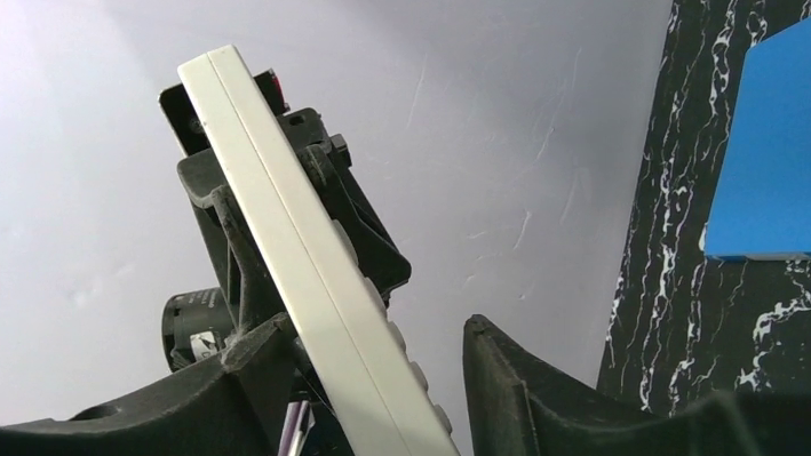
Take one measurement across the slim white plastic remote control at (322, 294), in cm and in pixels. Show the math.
Real size ≈ 1.9 cm
Opposite edges: (288, 311), (363, 276)
Size in pixels = √((363 - 288)² + (311 - 276)²) = 83 px
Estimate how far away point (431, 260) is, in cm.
68.5
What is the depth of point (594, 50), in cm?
68.0
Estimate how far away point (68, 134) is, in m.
0.613
